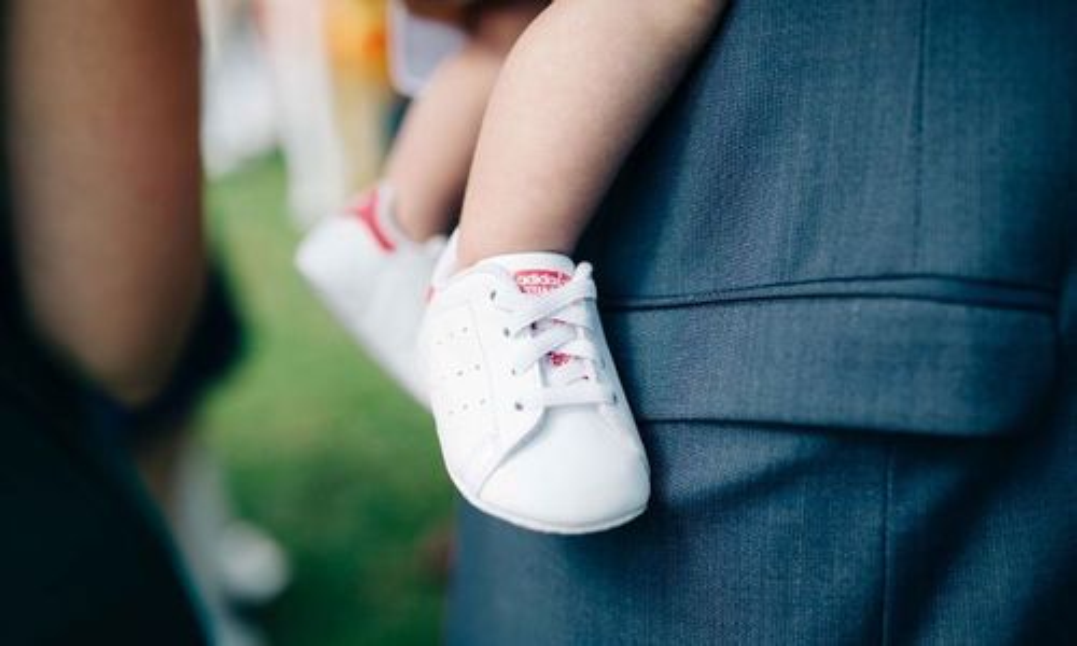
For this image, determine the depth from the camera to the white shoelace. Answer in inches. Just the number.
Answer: 18.9
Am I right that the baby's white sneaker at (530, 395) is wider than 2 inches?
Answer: yes
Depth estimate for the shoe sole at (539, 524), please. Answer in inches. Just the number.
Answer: 18.0
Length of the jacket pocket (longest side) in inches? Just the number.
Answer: 5.1
